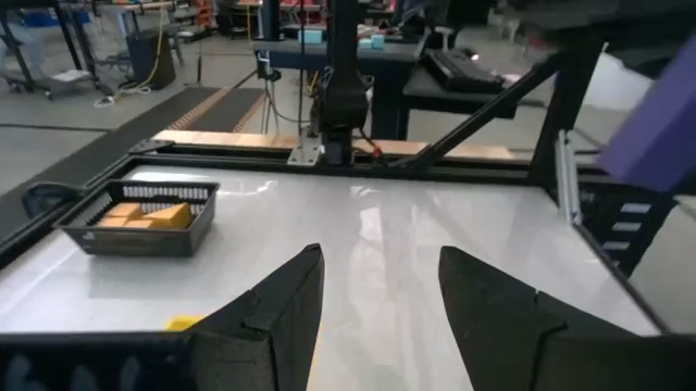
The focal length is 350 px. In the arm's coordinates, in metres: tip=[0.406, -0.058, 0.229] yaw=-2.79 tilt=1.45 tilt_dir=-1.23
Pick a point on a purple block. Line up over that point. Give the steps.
Purple block: pixel (648, 153)
Going straight down, the gripper lands: below the image
Error right in the image ~ 0.093 m
Error up in the image ~ 0.028 m
Image right, in the arm's axes = (cos(yaw), sin(yaw)) = (cos(-2.79), sin(-2.79)) = (-0.939, -0.344)
Image up, in the arm's axes = (-sin(yaw), cos(yaw)) = (0.344, -0.939)
Move = error right * image right + error up * image up = 0.093 * (-0.939, -0.344) + 0.028 * (0.344, -0.939) = (-0.078, -0.058) m
Goal = tip + move = (0.406, -0.058) + (-0.078, -0.058) = (0.328, -0.116) m
Length of the move = sqrt((-0.078)**2 + (-0.058)**2) = 0.097 m
Already lined up (within 0.02 m)? 0.097 >= 0.02, so no
